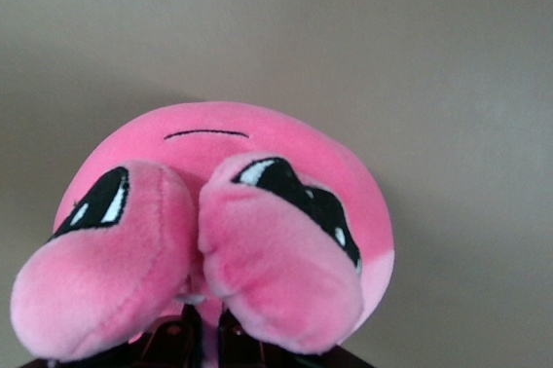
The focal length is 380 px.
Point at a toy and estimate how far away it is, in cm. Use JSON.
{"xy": [214, 206], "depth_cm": 11.2}
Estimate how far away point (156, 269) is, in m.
0.103
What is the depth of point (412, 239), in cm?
28.4
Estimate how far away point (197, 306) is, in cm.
13.2
